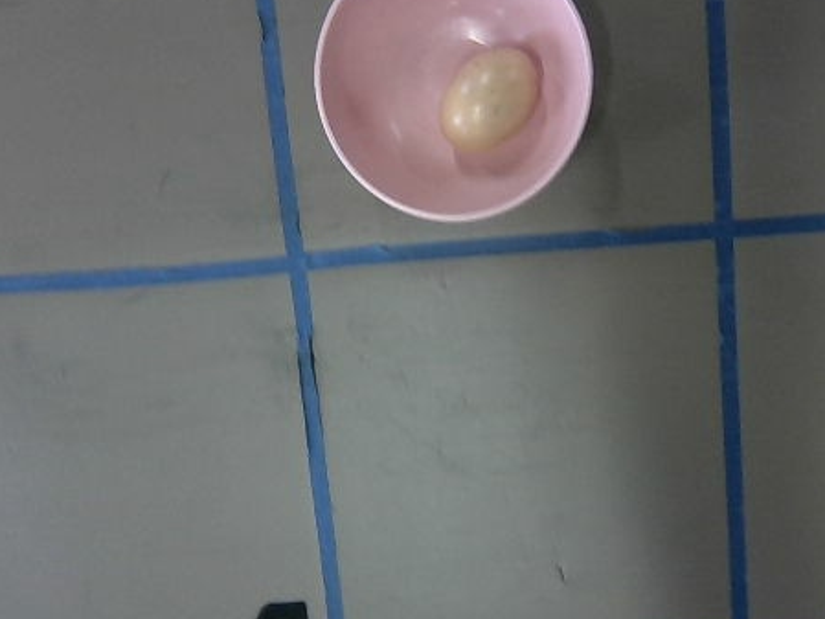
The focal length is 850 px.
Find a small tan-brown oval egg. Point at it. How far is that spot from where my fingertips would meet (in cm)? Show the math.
Where the fingertips would meet: at (561, 618), depth ~ 16.0 cm
Small tan-brown oval egg: at (487, 103), depth ~ 42.3 cm
Ahead = object depth - fingertip depth = 42.3 - 16.0 = 26.3 cm
Right of the fingertips ~ -1.7 cm
Down from the fingertips ~ -16.1 cm
Straight-line distance = sqrt(ahead**2 + right**2 + down**2) = sqrt(26.3**2 + (-1.7)**2 + (-16.1)**2) = 30.9 cm
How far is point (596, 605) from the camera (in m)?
0.50
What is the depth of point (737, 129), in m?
0.46
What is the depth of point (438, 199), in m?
0.43
